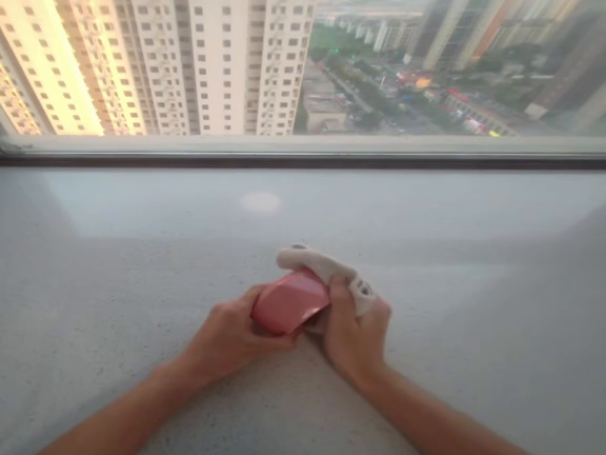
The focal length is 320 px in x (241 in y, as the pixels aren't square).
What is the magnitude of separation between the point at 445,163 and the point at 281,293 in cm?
63.5

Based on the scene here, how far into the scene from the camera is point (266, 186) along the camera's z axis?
681mm

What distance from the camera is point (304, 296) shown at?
1.108ft

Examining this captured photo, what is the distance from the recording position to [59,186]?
1.943 ft

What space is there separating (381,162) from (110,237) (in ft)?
1.980

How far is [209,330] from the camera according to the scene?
307mm

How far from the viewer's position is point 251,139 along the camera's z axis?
79.8cm

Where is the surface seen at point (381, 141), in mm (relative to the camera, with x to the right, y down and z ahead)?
(175, -265, 853)

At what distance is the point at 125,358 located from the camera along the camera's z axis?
1.073 ft

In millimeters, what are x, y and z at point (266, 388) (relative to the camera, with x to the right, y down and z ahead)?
(-39, 228, 332)

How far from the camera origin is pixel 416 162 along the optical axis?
0.797 meters

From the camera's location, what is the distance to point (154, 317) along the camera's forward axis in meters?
0.378

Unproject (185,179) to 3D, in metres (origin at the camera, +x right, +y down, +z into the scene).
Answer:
(-0.248, -0.134, 0.664)

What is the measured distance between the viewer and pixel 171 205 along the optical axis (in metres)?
0.586

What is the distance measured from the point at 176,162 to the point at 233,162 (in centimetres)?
13.0
